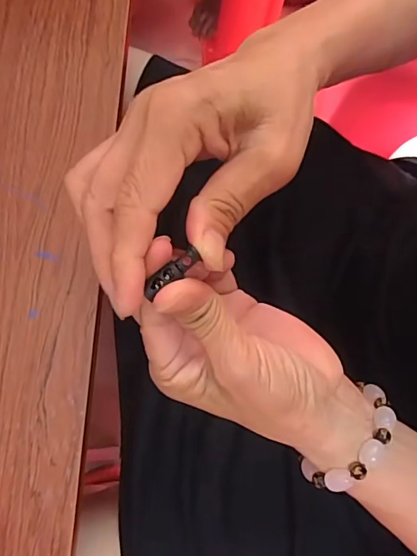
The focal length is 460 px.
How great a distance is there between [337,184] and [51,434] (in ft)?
1.046

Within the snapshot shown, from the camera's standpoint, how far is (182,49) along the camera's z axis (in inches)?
40.28

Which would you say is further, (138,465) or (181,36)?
(181,36)

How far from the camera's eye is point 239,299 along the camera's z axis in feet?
0.860

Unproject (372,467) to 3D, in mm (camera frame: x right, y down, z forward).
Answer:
(79, 92, 228)

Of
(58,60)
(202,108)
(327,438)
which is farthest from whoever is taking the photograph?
(58,60)

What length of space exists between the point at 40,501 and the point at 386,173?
1.321ft

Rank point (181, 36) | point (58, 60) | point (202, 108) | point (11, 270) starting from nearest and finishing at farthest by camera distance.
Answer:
1. point (202, 108)
2. point (11, 270)
3. point (58, 60)
4. point (181, 36)

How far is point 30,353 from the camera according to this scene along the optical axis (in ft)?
0.929

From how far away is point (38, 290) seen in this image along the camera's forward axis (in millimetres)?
292

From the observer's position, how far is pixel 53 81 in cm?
32.7

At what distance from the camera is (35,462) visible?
0.269m

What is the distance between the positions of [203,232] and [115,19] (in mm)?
237

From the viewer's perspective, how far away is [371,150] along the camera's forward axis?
46.3 cm

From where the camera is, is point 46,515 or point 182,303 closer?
point 182,303

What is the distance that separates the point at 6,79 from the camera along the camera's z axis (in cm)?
32.6

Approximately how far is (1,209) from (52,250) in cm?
4.6

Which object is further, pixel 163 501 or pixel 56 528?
pixel 163 501

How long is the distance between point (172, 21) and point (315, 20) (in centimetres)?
85.5

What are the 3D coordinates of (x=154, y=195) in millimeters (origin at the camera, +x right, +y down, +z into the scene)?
(-22, -32, 179)

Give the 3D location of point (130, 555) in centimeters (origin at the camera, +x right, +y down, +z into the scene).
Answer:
(-5.7, 20.1, 33.1)

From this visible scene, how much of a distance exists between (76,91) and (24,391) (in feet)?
0.696

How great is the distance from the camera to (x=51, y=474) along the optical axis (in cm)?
26.7
